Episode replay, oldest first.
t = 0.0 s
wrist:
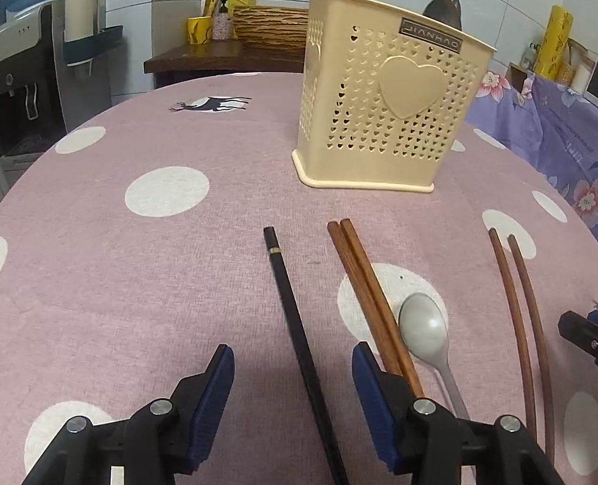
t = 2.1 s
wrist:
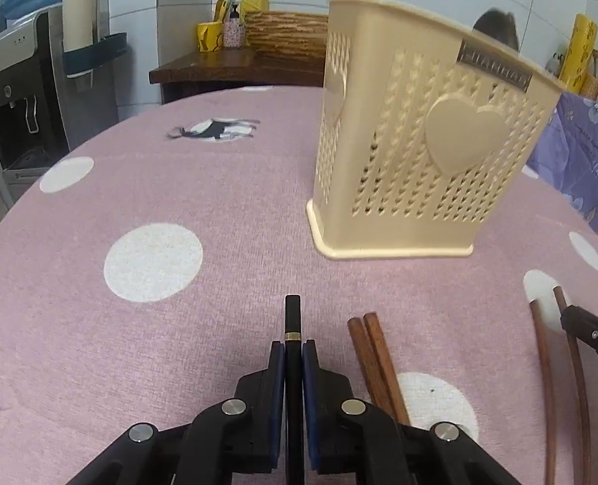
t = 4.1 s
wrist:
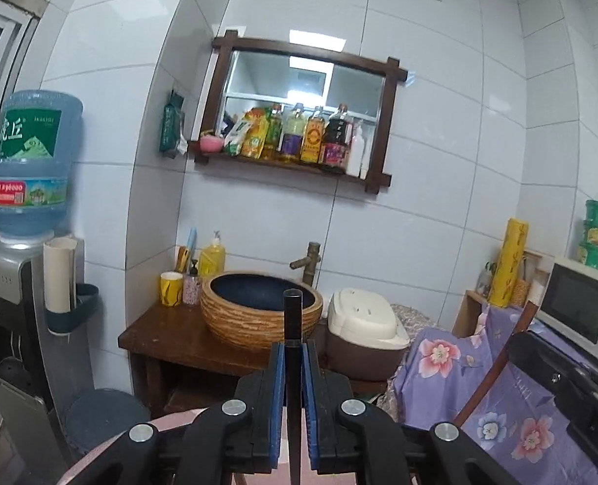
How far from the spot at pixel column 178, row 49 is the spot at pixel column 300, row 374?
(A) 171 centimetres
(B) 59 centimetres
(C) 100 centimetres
C

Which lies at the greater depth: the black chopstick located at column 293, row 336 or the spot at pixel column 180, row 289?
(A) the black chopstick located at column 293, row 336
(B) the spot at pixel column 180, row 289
B

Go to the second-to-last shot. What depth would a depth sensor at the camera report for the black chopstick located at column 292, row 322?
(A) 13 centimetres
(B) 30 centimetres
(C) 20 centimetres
A

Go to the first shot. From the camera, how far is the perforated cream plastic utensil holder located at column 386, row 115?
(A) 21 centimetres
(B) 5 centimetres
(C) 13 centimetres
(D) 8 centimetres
A

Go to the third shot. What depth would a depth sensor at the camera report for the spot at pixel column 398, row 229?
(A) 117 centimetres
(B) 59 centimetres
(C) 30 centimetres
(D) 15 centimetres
A

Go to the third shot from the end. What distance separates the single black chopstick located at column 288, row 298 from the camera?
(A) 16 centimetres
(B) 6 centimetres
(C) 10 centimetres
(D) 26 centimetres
A

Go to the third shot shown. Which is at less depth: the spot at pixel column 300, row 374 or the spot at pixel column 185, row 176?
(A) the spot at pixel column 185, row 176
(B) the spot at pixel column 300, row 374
B

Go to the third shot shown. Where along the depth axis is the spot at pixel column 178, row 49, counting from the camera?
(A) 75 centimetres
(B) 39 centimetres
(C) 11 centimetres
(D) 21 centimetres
A

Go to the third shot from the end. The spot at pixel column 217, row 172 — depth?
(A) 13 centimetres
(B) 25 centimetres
B

